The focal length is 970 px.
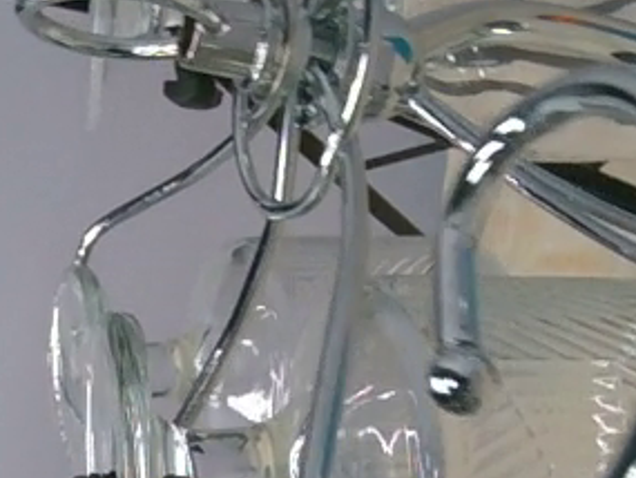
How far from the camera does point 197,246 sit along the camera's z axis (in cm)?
72.1

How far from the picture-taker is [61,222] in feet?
2.25

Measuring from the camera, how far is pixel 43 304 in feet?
2.22

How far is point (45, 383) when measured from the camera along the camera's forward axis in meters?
0.68

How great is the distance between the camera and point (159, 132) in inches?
28.22

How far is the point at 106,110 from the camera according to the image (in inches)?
27.57

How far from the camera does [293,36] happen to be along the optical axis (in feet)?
0.55
